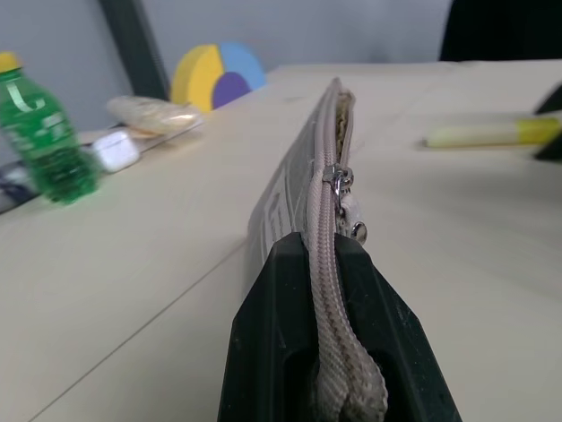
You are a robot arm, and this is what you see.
Query: What's the camera's distance to pixel column 106, row 18?
Result: 803 millimetres.
Query: Distance of pixel column 192, row 59 from the lens?
Result: 579 millimetres.
Query: Estimate the distance from the camera to pixel column 206, row 80.
Result: 588 millimetres.
Query: Measure how far pixel column 163, row 144 and pixel column 192, row 59 are from each other.
Result: 172 millimetres.
Query: What's the z-distance of pixel column 108, row 73 from the camera?
Result: 850 millimetres.
Query: Need depth of pixel column 163, row 144 from the camera.
Result: 506 millimetres.
